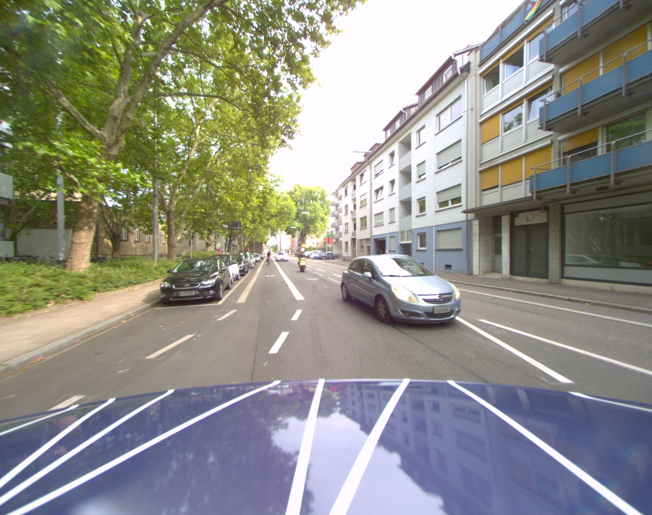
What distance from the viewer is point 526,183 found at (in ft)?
39.1

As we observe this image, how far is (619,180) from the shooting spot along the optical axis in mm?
7735

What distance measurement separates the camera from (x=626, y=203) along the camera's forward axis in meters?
8.66

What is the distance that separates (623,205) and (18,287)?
18.3 m

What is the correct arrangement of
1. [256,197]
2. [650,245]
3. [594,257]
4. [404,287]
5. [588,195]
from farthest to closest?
[256,197], [650,245], [594,257], [588,195], [404,287]

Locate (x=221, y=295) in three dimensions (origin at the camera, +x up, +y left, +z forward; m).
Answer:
(-1.28, 3.56, 8.53)

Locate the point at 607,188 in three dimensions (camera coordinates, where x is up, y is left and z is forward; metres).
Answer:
(2.22, -9.04, 8.18)

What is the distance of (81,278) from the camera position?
792 centimetres

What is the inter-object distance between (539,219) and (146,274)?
60.8 ft

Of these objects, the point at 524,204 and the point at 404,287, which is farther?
the point at 524,204

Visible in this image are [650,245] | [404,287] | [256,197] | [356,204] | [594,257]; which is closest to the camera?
[404,287]

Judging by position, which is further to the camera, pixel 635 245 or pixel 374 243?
pixel 374 243

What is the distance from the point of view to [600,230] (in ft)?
35.9

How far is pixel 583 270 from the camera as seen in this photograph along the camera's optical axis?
9867mm

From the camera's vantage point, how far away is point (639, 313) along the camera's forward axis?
6.83 meters

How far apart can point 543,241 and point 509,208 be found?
80.4 inches

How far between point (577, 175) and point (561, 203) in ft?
6.60

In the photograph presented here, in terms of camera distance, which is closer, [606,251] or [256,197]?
[606,251]

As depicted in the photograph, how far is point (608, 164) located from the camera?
795 cm

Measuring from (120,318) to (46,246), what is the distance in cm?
3092

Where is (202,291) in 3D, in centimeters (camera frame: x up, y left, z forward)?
(-102, 370, 747)

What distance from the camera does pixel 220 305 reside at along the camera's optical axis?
8234 millimetres

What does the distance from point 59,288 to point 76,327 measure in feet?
8.20
